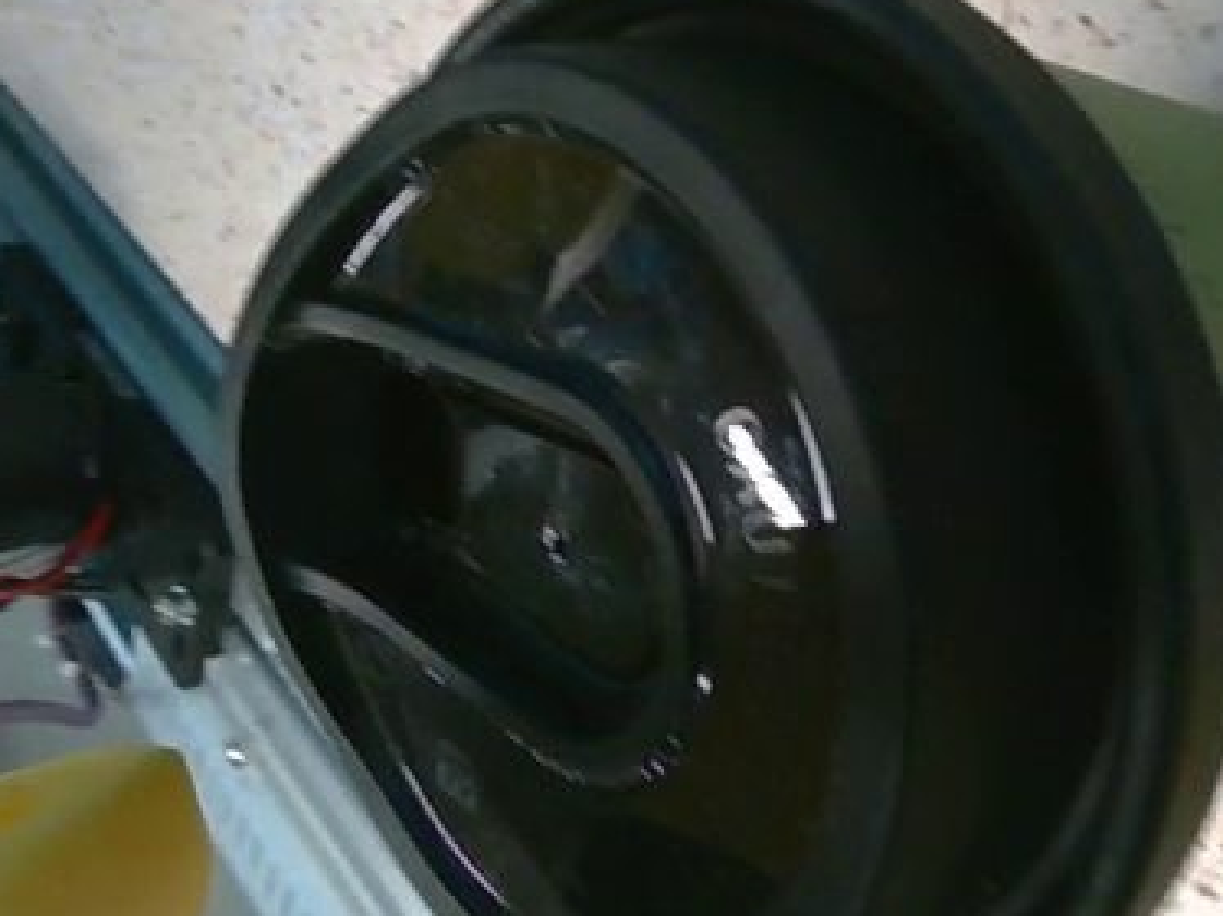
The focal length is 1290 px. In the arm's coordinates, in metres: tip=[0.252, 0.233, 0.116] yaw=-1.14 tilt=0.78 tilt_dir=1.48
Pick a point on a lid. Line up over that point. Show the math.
Lid: at (606, 521)
Spot straight below the gripper: (821, 809)
Error right in the picture ~ -0.010 m
Error up in the picture ~ 0.022 m
Picture right, in the arm's axes = (cos(yaw), sin(yaw)) = (cos(-1.14), sin(-1.14)) = (0.418, -0.909)
Picture up, in the arm's axes = (-sin(yaw), cos(yaw)) = (0.909, 0.418)
Move = error right * picture right + error up * picture up = -0.010 * (0.418, -0.909) + 0.022 * (0.909, 0.418) = (0.016, 0.018) m
New position = tip + move = (0.252, 0.233) + (0.016, 0.018) = (0.268, 0.251) m
Length of the move = sqrt(0.016**2 + 0.018**2) = 0.024 m
Lined up before the move (within 0.02 m)? 0.024 >= 0.02, so no
